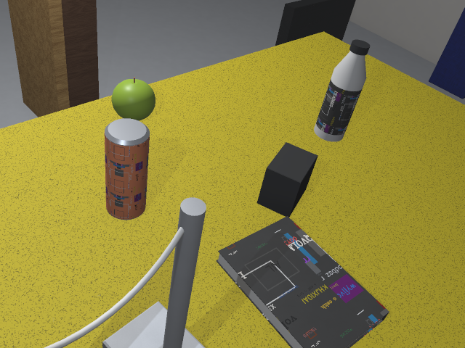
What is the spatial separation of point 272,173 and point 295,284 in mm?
159

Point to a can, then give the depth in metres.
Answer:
(126, 167), 0.556 metres

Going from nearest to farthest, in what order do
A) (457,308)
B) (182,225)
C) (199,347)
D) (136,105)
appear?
(182,225)
(199,347)
(457,308)
(136,105)

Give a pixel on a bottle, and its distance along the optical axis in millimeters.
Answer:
[342,93], 779 millimeters

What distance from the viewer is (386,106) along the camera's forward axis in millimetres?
977

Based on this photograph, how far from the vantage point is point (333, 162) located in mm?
794

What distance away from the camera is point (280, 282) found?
21.97 inches

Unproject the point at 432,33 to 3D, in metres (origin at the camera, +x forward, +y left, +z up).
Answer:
(3.523, -1.527, 1.073)

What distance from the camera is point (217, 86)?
0.925m

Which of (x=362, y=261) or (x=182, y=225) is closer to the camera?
(x=182, y=225)

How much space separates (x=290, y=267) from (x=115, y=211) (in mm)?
238

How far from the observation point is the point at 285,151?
2.214ft

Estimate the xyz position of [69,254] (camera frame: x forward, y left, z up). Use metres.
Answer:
(0.564, 0.199, -0.098)

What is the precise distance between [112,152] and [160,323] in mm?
203

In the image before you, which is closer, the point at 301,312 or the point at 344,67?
the point at 301,312

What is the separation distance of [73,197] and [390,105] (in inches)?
26.70

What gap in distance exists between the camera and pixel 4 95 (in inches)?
93.71

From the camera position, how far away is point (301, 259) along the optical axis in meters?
0.590

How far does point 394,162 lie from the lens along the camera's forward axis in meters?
0.825
